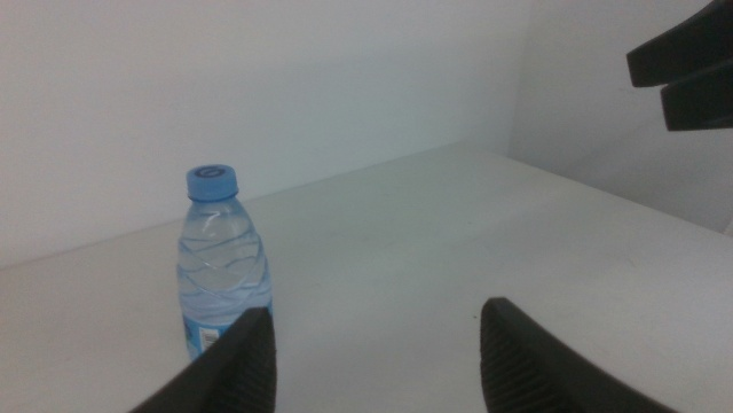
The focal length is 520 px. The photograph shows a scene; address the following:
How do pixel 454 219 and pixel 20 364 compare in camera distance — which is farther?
pixel 454 219

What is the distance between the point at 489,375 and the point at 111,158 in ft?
1.802

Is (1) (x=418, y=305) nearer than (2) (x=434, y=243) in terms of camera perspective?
Yes

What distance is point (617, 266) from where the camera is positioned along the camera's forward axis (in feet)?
1.889

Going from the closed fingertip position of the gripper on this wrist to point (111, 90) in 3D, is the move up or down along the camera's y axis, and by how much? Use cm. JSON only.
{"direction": "up", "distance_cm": 15.0}

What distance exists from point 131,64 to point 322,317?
325 millimetres

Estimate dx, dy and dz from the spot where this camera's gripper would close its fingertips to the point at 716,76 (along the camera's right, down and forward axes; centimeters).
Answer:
(15.6, -9.1, 11.9)

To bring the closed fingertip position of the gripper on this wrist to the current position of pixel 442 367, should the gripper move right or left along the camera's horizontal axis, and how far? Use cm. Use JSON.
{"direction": "right", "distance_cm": 5.8}

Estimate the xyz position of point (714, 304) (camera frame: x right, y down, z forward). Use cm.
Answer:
(34.4, 9.8, 51.5)

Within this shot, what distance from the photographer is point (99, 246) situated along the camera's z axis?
59.6 centimetres

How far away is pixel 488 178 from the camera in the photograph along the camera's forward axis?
2.669ft

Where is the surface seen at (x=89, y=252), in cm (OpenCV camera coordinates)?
(-30.9, 5.3, 58.3)

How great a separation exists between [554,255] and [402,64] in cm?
35.9

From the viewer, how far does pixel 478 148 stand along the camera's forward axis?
3.098 ft

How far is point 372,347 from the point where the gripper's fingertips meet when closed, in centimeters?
33.7

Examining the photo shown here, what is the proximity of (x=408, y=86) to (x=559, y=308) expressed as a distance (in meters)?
0.425

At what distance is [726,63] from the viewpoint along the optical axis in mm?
238

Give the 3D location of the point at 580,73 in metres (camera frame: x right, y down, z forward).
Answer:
(0.360, -0.222, 0.879)

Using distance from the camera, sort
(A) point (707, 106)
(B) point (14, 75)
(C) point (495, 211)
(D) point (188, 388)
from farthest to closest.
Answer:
(C) point (495, 211) → (B) point (14, 75) → (A) point (707, 106) → (D) point (188, 388)

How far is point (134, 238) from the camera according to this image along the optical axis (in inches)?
24.20

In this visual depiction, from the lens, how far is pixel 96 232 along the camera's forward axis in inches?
22.97

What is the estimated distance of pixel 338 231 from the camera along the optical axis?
64.1 centimetres

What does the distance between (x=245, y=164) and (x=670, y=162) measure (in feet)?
2.075

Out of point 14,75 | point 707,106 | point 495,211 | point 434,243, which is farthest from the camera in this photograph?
point 495,211

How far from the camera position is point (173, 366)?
16.43 inches

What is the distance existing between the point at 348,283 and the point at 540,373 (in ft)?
1.492

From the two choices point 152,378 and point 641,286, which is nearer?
point 152,378
